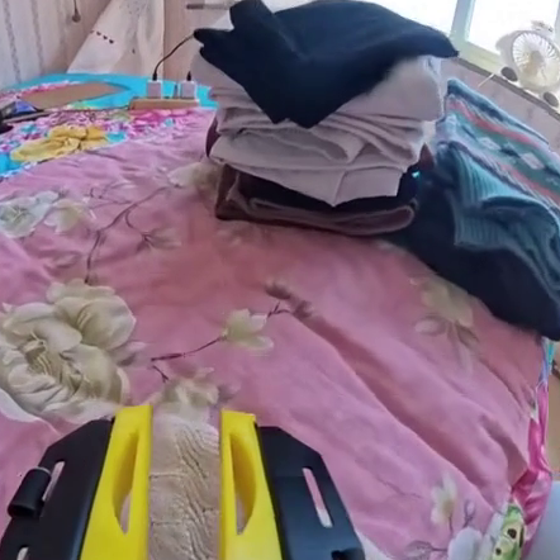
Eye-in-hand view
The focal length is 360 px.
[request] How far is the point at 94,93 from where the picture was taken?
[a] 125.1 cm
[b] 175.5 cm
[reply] [a] 125.1 cm
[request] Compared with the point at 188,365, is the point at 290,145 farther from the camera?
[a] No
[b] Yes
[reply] [b] Yes
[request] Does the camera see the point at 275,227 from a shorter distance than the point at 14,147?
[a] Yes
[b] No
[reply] [a] Yes
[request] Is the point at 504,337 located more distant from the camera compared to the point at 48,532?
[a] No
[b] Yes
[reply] [b] Yes
